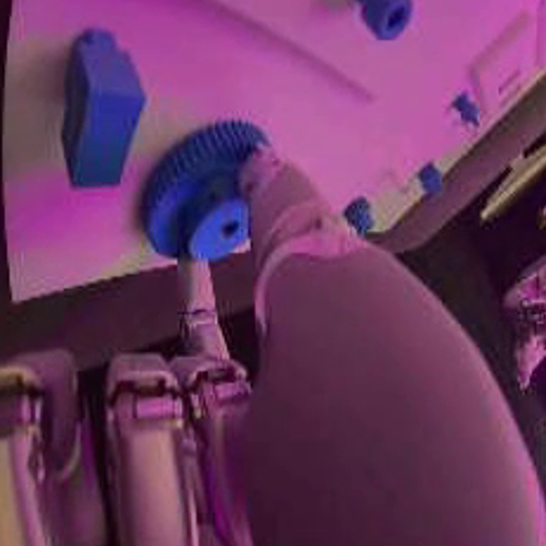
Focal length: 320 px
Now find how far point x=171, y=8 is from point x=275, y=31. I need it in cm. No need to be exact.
3 cm
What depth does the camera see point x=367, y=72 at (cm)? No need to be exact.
12 cm
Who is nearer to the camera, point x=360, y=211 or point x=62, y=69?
point x=62, y=69
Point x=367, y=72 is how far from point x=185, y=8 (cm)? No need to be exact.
8 cm
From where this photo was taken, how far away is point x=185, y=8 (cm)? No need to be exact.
7 cm
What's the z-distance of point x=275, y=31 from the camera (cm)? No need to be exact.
9 cm
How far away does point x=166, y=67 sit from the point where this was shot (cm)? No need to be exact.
8 cm
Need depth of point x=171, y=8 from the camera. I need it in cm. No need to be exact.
7 cm
